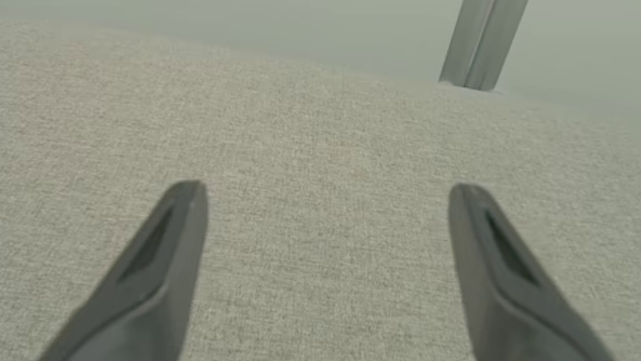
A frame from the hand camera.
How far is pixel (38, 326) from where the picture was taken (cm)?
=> 22.0
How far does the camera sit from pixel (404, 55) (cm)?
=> 77.3
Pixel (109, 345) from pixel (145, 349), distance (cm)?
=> 0.7
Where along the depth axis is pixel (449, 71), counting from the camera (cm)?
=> 78.0
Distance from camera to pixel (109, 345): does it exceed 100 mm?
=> No
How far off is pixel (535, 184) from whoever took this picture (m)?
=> 0.352
